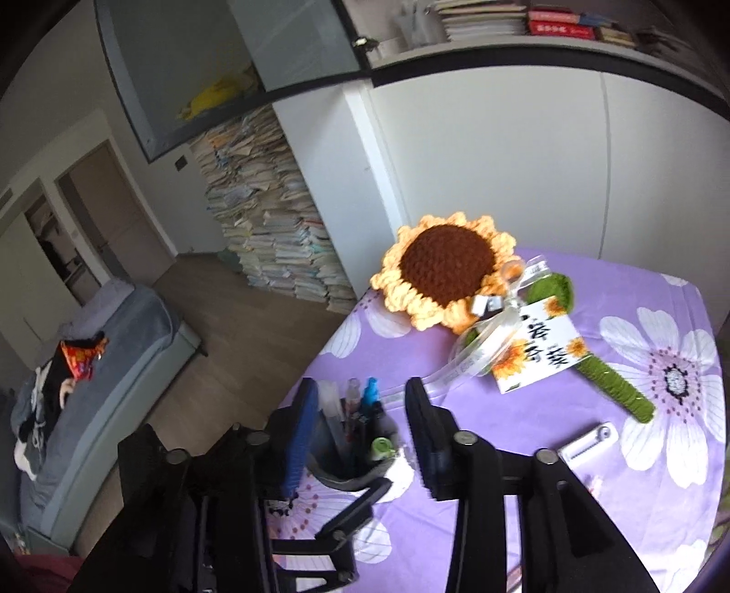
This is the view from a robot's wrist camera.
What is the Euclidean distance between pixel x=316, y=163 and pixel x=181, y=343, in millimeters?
1107mm
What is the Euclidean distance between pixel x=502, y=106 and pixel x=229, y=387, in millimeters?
1378mm
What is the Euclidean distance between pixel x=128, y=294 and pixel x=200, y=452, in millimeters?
1190mm
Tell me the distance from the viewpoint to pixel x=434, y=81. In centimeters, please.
42.6cm
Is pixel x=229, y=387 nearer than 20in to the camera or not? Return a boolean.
False
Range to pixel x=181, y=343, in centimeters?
120.8cm
